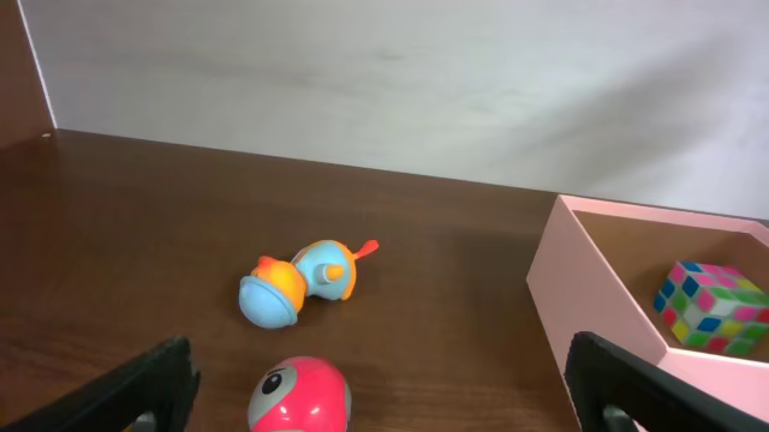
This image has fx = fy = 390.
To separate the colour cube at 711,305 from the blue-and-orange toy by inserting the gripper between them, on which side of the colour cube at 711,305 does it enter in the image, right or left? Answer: left
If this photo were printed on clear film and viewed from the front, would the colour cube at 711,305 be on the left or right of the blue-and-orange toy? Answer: right
